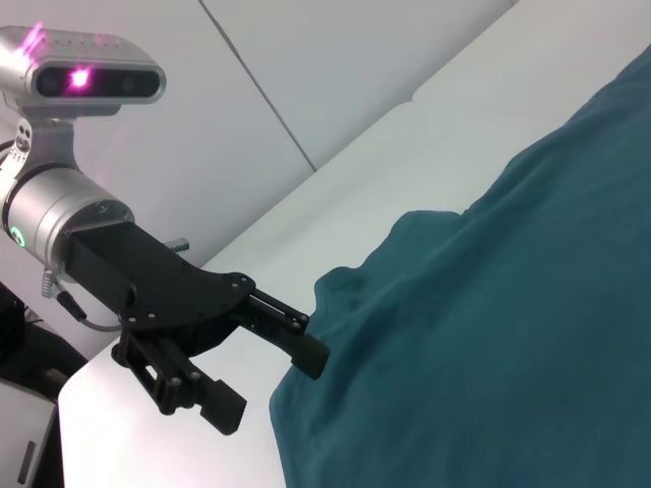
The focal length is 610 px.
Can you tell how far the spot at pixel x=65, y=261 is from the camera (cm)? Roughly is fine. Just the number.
40

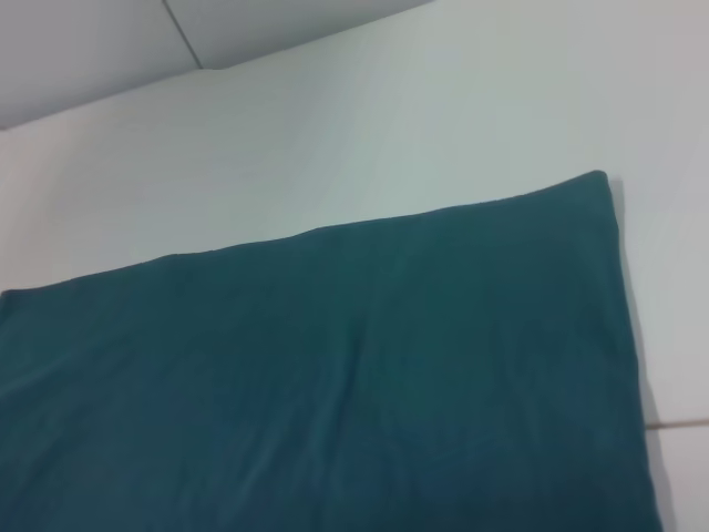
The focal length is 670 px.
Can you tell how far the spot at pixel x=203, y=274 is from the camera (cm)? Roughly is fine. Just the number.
54

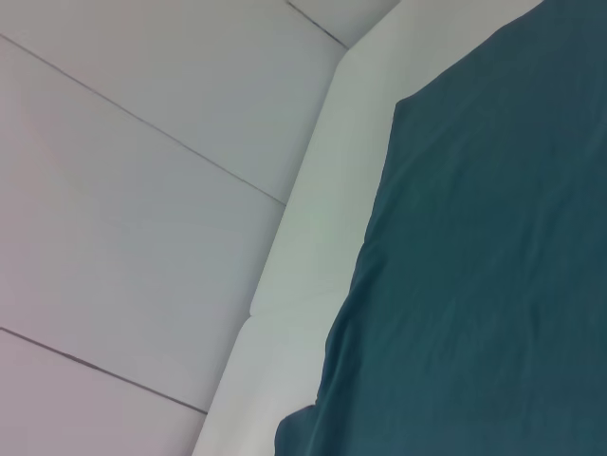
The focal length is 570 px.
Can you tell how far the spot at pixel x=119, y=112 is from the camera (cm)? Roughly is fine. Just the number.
92

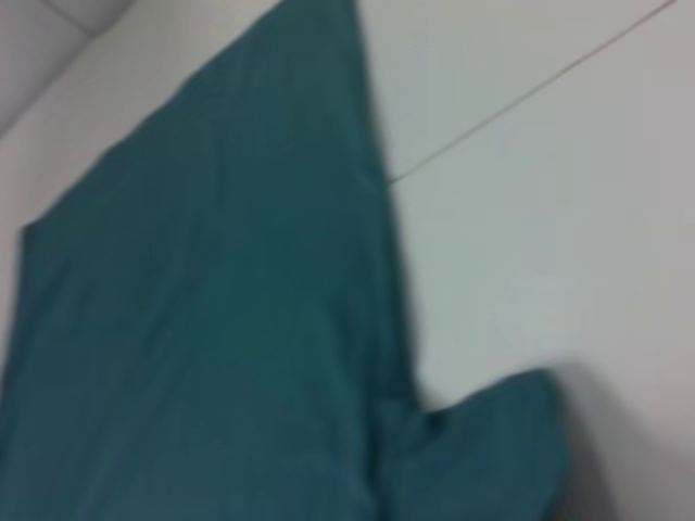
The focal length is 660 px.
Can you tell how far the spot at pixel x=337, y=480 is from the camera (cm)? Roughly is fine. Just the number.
33

